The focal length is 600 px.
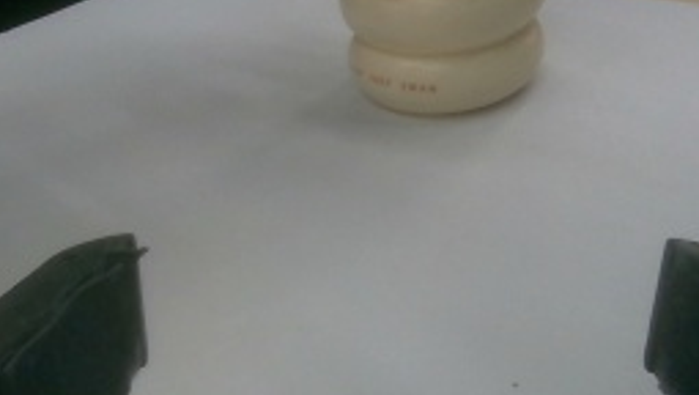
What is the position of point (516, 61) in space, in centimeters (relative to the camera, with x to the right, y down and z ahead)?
(8.1, -6.5, 29.2)

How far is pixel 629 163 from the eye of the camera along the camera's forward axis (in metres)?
0.258

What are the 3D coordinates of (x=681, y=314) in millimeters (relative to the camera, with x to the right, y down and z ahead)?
(48, 17, 87)

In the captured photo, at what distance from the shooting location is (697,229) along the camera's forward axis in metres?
0.222

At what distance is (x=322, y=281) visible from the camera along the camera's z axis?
8.81 inches

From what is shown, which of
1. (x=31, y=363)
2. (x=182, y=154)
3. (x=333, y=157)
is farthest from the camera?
(x=182, y=154)

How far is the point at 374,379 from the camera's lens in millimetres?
187

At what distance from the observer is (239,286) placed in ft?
0.743

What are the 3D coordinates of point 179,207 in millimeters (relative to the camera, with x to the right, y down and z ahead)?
(-79, 5, 274)

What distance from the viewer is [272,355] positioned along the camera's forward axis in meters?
0.199

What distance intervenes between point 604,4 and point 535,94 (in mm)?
124

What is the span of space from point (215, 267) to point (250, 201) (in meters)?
0.042

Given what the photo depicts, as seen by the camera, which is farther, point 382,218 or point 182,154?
point 182,154

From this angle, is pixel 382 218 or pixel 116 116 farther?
pixel 116 116

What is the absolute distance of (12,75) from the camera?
1.385ft

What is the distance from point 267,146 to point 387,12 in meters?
0.088

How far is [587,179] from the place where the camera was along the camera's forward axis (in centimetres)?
25.2

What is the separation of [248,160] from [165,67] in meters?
0.144

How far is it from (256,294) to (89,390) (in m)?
0.151

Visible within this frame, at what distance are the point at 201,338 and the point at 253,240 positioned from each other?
5.3 cm

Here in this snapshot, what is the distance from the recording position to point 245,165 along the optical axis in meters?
0.293

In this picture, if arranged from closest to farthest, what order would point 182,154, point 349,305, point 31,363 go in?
point 31,363, point 349,305, point 182,154

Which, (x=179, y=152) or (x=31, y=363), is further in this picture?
(x=179, y=152)
